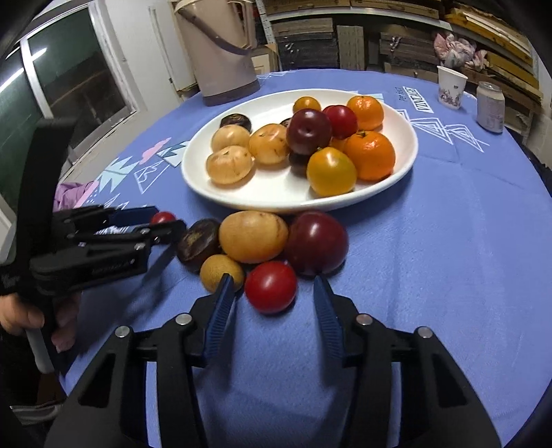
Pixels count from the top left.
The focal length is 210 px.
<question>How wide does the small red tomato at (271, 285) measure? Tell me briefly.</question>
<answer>About 31 mm.</answer>
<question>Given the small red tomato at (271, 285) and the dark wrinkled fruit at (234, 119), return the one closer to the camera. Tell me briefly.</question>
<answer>Should be the small red tomato.</answer>
